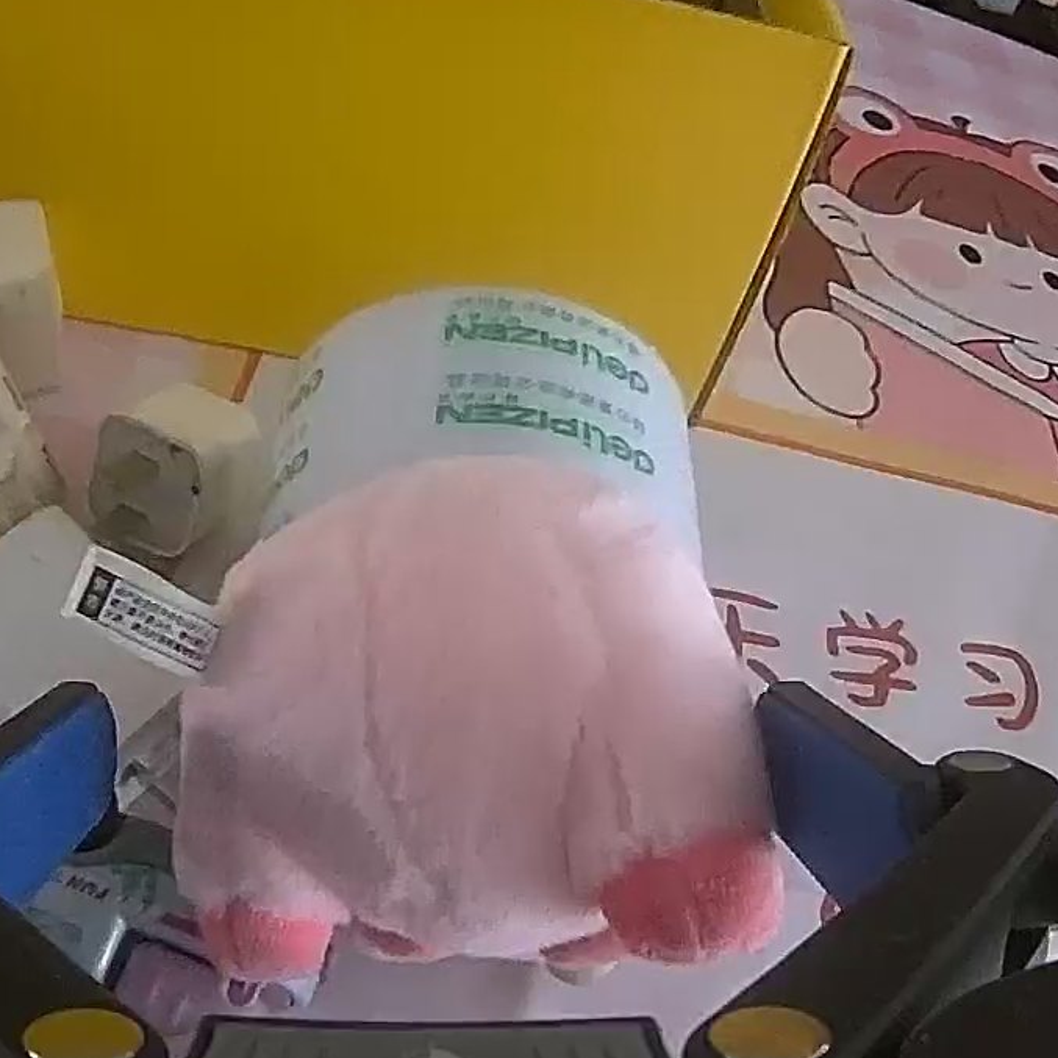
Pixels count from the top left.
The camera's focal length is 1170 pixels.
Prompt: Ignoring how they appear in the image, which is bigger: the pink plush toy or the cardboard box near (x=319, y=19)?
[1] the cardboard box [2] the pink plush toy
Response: [1] the cardboard box

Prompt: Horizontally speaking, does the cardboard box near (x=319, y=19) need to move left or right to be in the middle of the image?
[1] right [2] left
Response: [1] right

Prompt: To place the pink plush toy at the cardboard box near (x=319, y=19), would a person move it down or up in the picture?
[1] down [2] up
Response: [2] up

